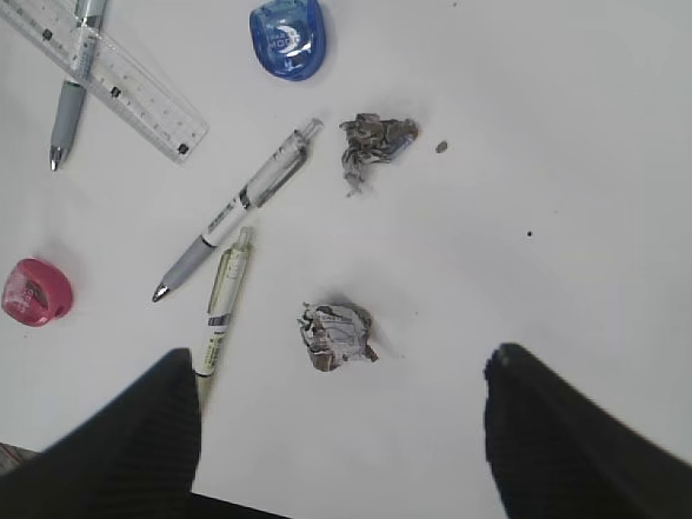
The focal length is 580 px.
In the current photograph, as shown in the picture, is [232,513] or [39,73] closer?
[39,73]

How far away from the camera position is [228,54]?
32.0 centimetres

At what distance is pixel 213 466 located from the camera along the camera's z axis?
1.238 ft

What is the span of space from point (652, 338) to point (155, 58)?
1.013 feet

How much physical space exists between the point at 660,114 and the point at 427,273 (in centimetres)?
13.6

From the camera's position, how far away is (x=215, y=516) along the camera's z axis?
0.386 m

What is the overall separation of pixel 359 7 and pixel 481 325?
18.0 cm

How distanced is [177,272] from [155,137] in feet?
0.266

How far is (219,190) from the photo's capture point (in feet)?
1.108

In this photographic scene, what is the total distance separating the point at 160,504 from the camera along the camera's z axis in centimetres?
9.7

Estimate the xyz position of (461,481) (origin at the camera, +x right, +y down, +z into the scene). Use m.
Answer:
(0.066, 0.127, 0.337)

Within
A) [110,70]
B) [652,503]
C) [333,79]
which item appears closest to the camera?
[652,503]

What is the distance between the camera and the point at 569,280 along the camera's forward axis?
30.0cm

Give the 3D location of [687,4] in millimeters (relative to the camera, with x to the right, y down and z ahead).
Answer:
(156, -117, 262)

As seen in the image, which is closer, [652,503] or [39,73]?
[652,503]

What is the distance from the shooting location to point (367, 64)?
30.2cm

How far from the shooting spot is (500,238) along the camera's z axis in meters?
0.304

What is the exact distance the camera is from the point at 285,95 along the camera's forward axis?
12.47 inches

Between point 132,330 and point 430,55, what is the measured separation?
24.6 centimetres

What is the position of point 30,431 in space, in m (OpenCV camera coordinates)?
(-0.221, 0.120, 0.411)

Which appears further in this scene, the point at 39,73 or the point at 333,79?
the point at 39,73

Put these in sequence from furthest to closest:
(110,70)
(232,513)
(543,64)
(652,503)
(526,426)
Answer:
(232,513)
(110,70)
(543,64)
(526,426)
(652,503)

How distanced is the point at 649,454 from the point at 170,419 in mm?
74
